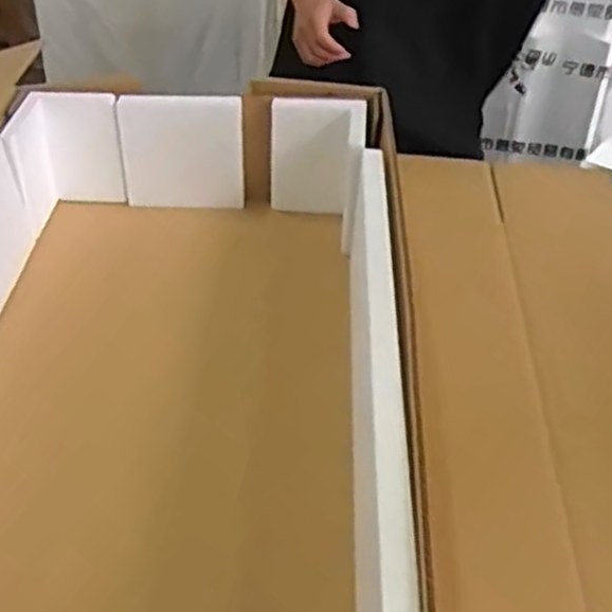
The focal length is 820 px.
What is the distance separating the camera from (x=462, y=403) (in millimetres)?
875

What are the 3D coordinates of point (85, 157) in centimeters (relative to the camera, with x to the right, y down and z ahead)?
(-30.4, -20.4, 109.7)

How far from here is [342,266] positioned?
3.513 feet

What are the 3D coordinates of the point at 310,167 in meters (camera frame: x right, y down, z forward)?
(0.006, -0.184, 1.089)

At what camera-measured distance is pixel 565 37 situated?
5.312 ft

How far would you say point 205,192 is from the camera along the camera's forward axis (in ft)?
3.734

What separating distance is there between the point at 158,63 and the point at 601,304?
1.135m

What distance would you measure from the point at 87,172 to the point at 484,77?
64.2cm

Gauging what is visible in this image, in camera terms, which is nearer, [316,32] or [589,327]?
[589,327]

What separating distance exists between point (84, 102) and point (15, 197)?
179mm

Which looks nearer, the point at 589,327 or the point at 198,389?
the point at 198,389

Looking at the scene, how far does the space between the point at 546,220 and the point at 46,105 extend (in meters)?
0.718

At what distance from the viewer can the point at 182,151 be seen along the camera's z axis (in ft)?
3.618

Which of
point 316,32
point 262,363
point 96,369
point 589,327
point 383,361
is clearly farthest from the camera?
point 316,32

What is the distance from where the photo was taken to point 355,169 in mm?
968

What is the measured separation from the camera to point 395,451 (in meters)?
0.599

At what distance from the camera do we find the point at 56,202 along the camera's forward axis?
1.127 m

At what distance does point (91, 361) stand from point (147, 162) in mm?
440

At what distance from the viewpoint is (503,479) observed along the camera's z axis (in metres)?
0.813

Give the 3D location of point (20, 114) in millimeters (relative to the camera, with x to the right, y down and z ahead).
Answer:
(-368, -245, 1016)

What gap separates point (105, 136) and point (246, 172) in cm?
19.9

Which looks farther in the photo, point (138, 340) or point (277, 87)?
point (277, 87)

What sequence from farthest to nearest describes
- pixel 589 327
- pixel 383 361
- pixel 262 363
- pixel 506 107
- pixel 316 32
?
pixel 506 107 → pixel 316 32 → pixel 589 327 → pixel 262 363 → pixel 383 361
